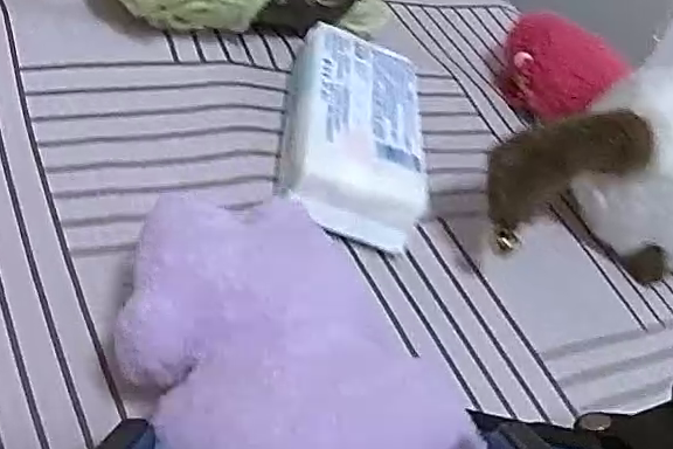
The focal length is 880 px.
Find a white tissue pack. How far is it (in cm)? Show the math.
Location: (355, 135)
Endpoints: (283, 130), (423, 147)
Apparent span = √((423 − 283)² + (147 − 130)²) = 141 px
Actual span ≈ 4.5 cm
Distance from the camera = focal length × actual span ÷ apparent span = 880 × 4.5 ÷ 141 = 28.1 cm
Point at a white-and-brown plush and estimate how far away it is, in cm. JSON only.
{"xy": [671, 172], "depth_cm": 27.2}
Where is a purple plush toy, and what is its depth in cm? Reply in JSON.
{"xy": [297, 441], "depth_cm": 15.0}
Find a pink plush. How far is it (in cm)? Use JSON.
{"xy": [557, 67], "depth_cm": 34.6}
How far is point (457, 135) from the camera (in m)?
0.331
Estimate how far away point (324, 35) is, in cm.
30.6
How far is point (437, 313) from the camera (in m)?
0.259
